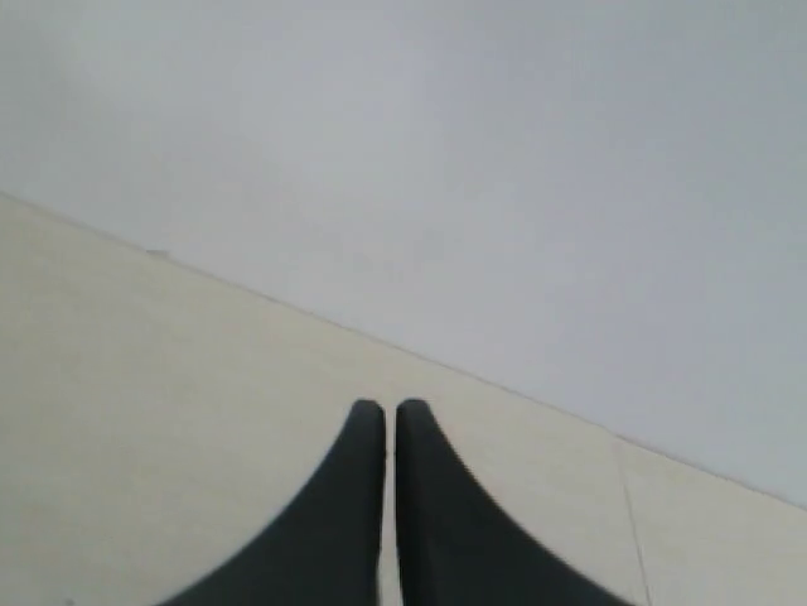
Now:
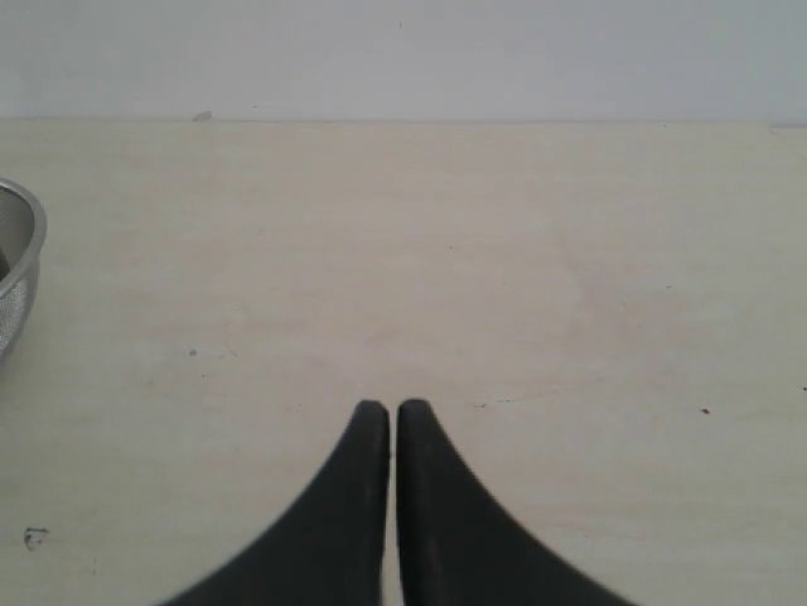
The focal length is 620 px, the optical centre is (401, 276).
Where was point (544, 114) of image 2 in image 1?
[453, 369]
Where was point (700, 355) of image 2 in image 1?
out of view
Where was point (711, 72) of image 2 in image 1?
[590, 391]
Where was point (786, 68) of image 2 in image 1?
[644, 409]
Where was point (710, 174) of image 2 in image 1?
[557, 491]
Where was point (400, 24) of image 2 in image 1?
[361, 270]
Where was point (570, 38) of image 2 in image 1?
[493, 331]
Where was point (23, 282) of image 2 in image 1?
out of view
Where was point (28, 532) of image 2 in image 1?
out of view
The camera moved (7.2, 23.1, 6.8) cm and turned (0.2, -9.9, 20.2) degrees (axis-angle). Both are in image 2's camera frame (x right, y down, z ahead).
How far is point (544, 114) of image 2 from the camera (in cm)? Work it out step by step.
In image 1: (453, 369)
Lens distortion: small
Without the rotation = (453, 369) rotated by (-0.2, 9.9, -20.2) degrees = (592, 331)
Disparity in y = 331 - 114 = 217 px
Pixels from centre = 331 - 276 = 55 px
Depth = (focal length * move down - pixels from centre * move ahead) / disparity = (620 * 23.1 - 55 * 6.8) / 217 = (14322 - 374) / 217 = 13948 / 217 = 64.3 cm
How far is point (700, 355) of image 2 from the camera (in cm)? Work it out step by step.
In image 1: out of view, so can't triangulate
Estimated depth ~ 37.6 cm
